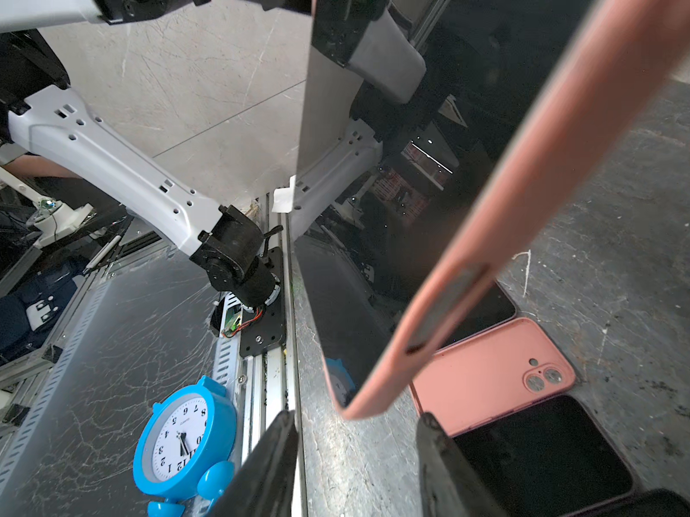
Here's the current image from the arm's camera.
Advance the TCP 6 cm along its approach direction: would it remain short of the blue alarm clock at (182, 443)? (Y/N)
Y.

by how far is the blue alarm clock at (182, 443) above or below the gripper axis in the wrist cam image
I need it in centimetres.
down 23.3

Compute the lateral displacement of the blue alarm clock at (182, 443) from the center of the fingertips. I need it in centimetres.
left 20.0

